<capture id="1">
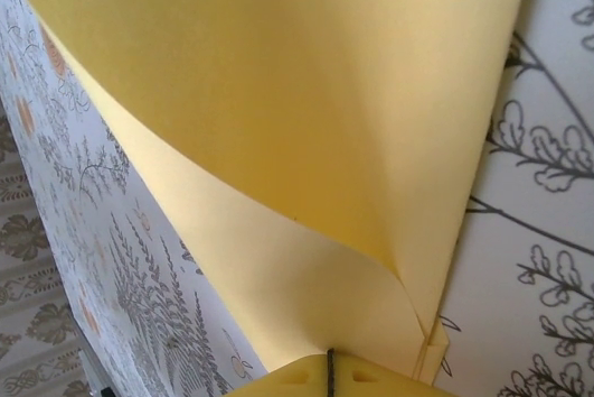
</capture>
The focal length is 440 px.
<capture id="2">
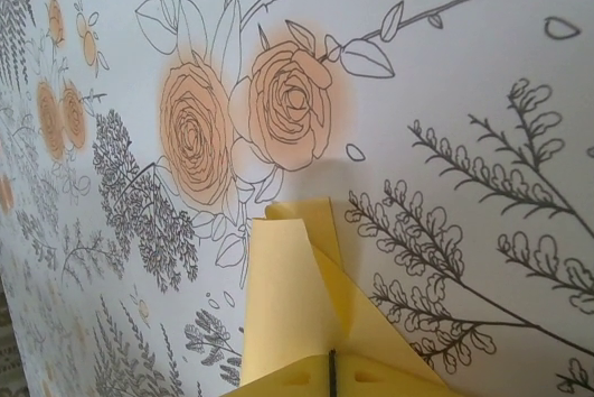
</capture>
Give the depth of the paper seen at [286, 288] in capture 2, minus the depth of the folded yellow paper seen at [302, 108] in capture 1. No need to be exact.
21 millimetres
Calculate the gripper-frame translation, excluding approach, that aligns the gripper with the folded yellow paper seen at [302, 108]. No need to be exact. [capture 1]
left: 5 millimetres, up: 57 millimetres
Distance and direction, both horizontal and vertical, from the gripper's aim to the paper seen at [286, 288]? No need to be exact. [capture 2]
left: 10 millimetres, up: 19 millimetres
